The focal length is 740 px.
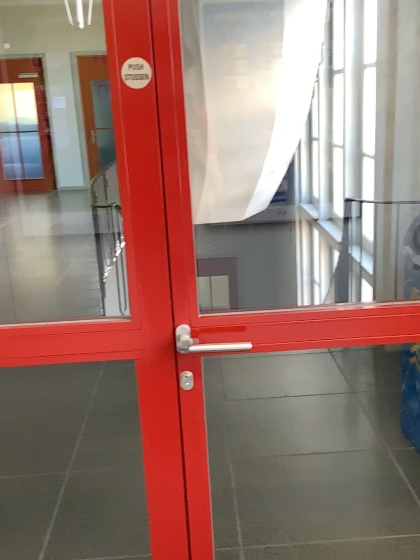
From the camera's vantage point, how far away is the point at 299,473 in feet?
10.3

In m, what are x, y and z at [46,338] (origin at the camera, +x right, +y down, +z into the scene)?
(-0.37, 0.13, 1.67)

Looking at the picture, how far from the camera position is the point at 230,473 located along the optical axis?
10.4ft

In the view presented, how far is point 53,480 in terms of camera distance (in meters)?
3.20

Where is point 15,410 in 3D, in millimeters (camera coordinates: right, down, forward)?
(-1032, 696, 3926)

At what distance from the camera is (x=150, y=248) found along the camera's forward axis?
1608 millimetres

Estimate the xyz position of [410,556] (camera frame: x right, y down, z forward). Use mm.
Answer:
(700, 967, 2513)

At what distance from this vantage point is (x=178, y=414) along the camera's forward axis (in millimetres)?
1722

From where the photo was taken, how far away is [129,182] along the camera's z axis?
5.20ft

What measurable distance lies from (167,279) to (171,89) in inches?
15.8

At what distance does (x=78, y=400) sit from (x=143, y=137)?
2.76 meters

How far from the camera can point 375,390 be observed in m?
3.96

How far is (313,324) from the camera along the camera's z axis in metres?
1.69

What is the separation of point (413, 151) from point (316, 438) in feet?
7.00

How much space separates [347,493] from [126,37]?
2.12 meters

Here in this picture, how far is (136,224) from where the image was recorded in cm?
160
